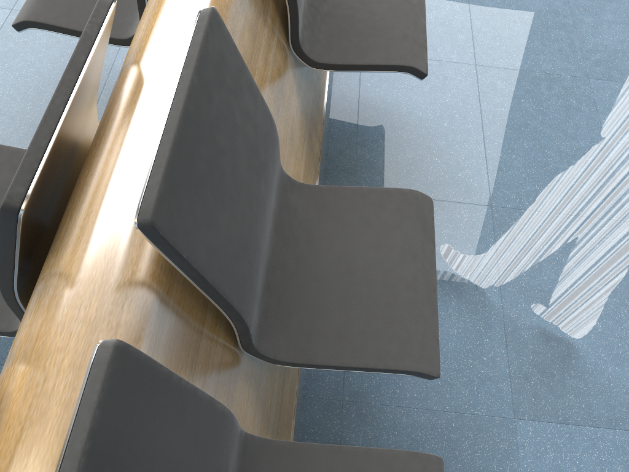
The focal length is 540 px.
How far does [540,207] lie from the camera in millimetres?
1378

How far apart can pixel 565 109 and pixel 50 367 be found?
2150 millimetres

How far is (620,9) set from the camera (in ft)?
8.59

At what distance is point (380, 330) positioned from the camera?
4.00 feet

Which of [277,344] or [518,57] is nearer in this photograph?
[277,344]

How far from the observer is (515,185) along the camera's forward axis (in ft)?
6.54

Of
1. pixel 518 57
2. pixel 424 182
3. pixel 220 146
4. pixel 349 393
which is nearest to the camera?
pixel 220 146

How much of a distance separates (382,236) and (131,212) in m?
0.66

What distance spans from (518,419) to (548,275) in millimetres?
507

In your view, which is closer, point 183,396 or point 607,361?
point 183,396

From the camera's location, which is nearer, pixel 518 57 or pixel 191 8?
pixel 191 8

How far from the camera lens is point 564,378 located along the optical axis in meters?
1.62

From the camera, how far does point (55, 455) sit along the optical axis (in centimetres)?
69

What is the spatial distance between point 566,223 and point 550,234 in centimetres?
6

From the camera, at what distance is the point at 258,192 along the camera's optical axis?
3.68 feet

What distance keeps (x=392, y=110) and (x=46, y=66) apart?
53.8 inches

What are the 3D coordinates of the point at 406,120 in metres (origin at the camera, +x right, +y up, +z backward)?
(0.36, 0.45, -2.13)

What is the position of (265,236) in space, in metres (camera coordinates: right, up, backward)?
(-0.11, 0.00, -1.17)

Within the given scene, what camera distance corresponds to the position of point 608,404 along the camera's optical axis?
1.59 metres

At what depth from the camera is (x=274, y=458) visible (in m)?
1.08

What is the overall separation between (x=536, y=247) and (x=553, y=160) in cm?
74

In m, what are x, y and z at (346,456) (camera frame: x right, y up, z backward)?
(0.06, -0.44, -1.08)

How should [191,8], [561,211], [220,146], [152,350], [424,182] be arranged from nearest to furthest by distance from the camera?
[152,350], [220,146], [191,8], [561,211], [424,182]
